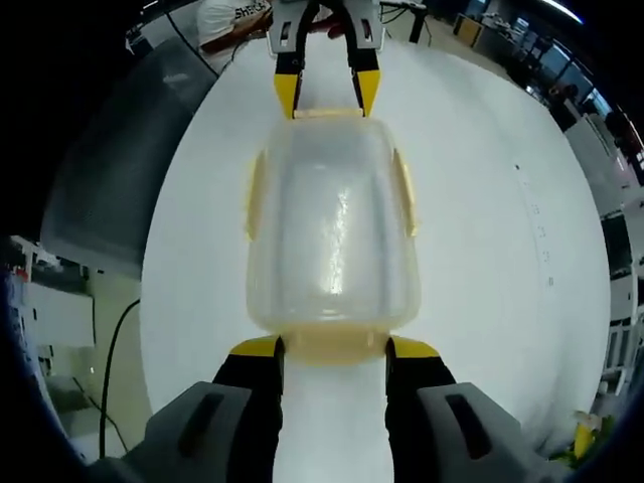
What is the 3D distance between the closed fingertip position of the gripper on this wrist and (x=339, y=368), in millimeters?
83

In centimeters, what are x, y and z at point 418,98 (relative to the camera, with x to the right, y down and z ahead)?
(15.7, -26.1, 28.7)

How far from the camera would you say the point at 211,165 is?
241 mm

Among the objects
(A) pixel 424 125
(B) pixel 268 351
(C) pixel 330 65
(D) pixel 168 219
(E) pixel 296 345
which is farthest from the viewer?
(C) pixel 330 65

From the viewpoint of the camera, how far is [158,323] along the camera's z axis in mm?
186

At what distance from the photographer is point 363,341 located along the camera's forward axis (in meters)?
0.115

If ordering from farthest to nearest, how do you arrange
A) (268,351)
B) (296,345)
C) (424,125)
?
(424,125) > (296,345) > (268,351)

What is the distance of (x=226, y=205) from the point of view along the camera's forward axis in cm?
22.5

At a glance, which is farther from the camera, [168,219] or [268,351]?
[168,219]

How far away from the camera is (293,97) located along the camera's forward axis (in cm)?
15.0

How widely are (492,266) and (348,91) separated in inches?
13.14

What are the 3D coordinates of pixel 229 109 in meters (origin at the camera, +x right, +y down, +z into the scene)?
(-0.166, -0.227, 0.274)

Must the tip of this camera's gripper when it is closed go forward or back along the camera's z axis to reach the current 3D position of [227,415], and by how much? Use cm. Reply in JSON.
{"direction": "back", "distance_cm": 8.5}

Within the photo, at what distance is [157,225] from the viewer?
21.9cm

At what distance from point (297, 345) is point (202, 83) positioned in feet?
1.659

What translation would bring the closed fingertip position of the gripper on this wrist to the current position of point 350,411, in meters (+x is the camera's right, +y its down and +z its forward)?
(0.010, 0.113, 0.040)

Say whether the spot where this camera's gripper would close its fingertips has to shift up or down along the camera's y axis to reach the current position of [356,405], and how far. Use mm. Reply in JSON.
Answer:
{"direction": "down", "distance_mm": 105}

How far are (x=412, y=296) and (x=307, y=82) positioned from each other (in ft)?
1.209

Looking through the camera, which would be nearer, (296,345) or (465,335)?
(296,345)

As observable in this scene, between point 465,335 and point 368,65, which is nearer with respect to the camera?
point 368,65

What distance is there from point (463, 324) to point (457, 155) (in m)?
0.231

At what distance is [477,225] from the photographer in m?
0.222

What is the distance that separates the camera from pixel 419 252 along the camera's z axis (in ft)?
0.696

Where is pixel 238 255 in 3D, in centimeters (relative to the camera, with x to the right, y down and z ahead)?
(-9.5, 1.0, 21.0)

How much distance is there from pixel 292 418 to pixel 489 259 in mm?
291

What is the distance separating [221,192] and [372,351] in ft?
0.762

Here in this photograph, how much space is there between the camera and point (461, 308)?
196mm
